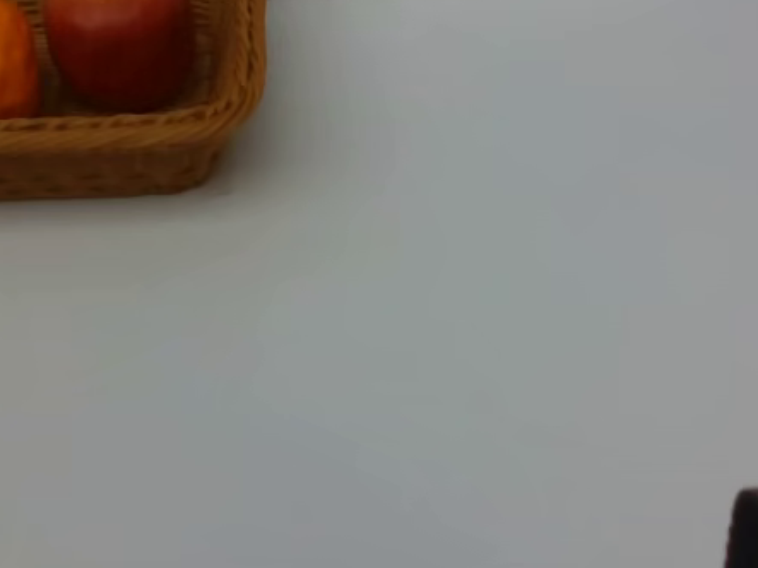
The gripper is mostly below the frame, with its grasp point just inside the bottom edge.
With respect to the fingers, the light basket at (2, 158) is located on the left.
